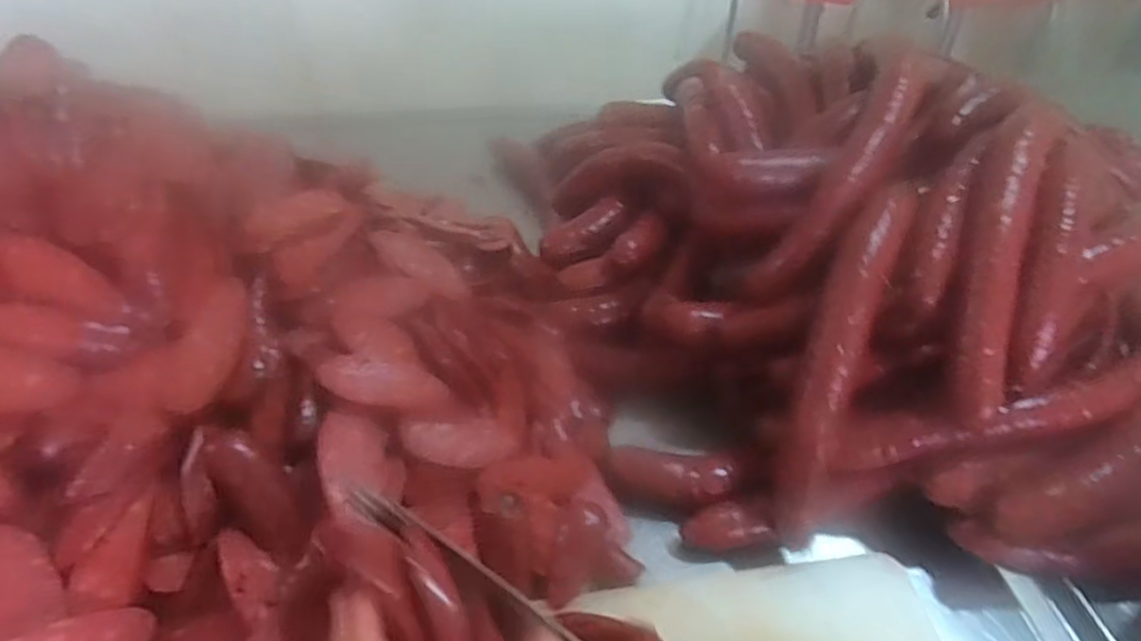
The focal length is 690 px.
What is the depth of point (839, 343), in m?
0.468
